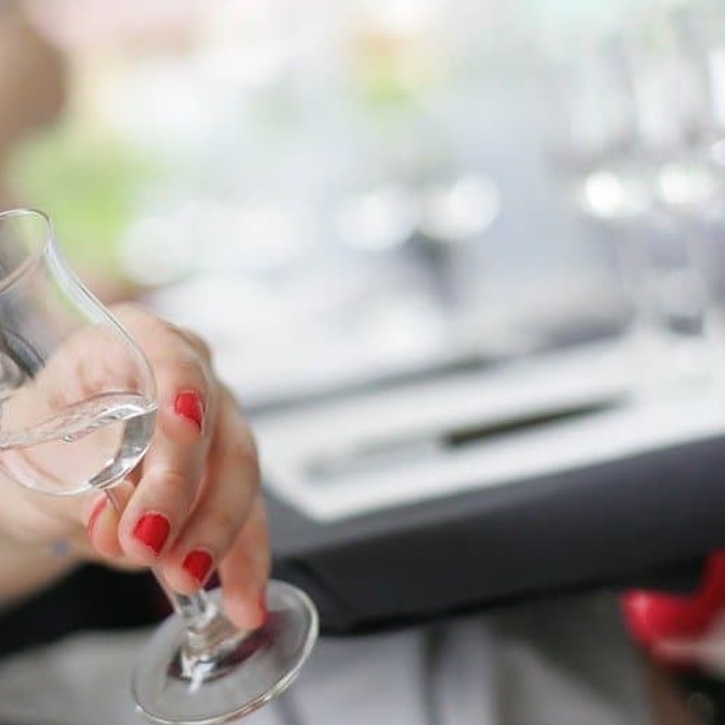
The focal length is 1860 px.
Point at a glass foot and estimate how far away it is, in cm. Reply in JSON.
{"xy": [224, 663], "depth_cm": 60.4}
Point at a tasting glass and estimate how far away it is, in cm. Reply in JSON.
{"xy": [91, 444], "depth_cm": 55.3}
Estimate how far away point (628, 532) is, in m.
0.658
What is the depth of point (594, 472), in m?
0.667
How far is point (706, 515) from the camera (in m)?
0.656
